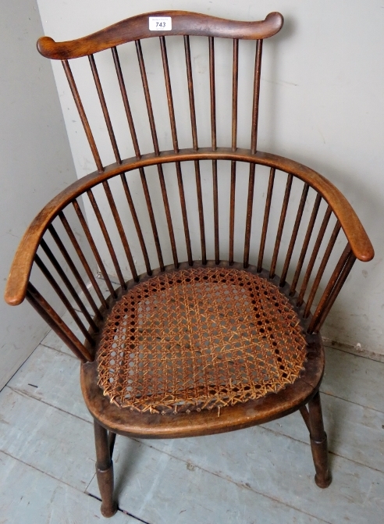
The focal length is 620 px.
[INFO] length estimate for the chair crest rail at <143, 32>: 41.0 centimeters
